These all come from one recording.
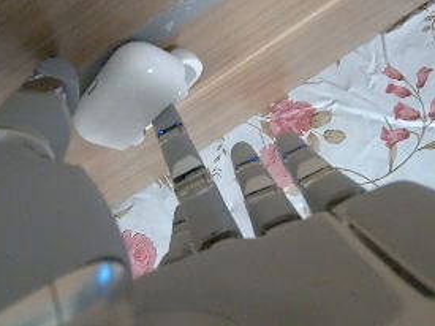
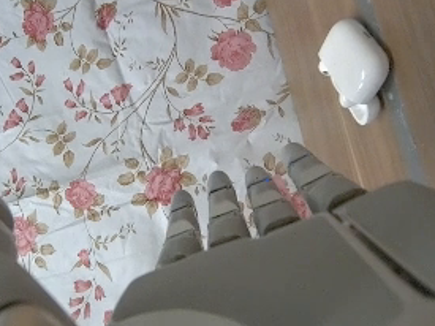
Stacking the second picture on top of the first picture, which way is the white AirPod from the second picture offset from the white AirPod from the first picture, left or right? Right.
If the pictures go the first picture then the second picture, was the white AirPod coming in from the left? Yes.
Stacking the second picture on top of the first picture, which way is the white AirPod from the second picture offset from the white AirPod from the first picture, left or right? Right.
